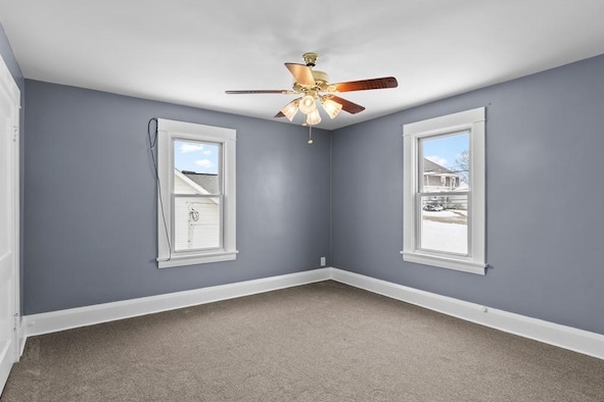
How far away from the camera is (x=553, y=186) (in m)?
3.24

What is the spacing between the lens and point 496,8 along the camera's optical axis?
2240 mm

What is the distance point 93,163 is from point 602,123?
4837 mm

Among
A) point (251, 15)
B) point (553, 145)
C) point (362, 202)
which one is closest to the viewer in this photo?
point (251, 15)

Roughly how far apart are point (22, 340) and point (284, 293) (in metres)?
2.94

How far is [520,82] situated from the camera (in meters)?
3.46

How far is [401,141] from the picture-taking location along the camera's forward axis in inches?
183

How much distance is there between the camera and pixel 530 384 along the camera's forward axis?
253 centimetres

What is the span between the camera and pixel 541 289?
332cm

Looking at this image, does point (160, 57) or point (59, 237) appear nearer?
point (160, 57)

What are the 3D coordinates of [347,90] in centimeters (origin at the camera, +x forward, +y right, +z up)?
(264, 35, 85)

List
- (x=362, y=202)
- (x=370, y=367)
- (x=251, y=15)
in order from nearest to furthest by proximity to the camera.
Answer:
(x=251, y=15) < (x=370, y=367) < (x=362, y=202)

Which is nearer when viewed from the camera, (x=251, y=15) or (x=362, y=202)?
(x=251, y=15)

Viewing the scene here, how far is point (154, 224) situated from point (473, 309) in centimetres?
375

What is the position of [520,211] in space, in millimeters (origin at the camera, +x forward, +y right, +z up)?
(3464, 2159, -107)

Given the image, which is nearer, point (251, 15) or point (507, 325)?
point (251, 15)

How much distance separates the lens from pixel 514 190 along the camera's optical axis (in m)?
3.51

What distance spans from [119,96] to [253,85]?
1593mm

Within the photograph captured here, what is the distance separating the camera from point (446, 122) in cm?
408

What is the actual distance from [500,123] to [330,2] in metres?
2.42

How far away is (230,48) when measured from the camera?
274 cm

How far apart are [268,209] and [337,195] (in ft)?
4.10

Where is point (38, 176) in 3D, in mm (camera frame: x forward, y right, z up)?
(3371, -2645, 251)
